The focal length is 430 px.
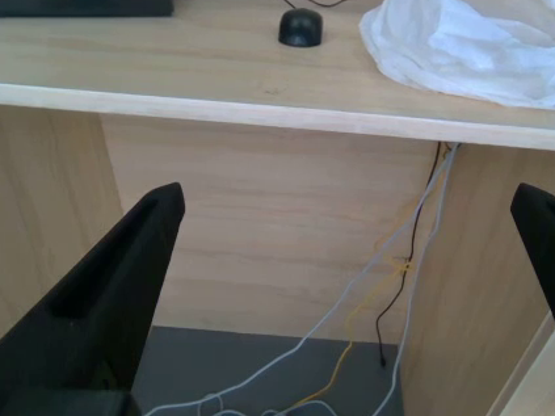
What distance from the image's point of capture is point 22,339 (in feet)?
0.256

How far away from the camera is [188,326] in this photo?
131.5cm

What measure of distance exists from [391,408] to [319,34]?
97.1 cm

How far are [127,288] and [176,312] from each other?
4.126 feet

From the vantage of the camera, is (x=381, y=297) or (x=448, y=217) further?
(x=381, y=297)

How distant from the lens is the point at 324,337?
1.236m

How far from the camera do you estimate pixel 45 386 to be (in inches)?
2.73

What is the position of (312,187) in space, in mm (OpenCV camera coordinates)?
(75, -44, 952)

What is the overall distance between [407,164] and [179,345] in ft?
2.676

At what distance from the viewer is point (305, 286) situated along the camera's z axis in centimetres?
114.5

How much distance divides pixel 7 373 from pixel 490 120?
38.4 centimetres

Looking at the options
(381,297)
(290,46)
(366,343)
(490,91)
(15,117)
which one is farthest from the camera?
(366,343)

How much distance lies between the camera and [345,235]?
102.0cm

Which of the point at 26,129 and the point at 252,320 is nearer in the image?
the point at 26,129

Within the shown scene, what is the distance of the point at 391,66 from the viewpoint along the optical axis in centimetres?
41.4

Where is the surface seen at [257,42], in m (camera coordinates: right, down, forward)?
(-0.024, -0.190, 0.503)

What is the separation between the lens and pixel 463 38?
0.313 meters

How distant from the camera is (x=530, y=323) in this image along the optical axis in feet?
1.710

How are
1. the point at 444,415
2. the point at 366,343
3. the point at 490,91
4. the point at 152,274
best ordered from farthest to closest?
the point at 366,343 → the point at 444,415 → the point at 490,91 → the point at 152,274

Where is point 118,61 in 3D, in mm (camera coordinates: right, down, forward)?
(-158, -146, 443)

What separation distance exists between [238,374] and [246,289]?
23.2 centimetres

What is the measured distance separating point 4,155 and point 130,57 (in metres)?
0.356

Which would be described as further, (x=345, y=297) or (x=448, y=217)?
(x=345, y=297)
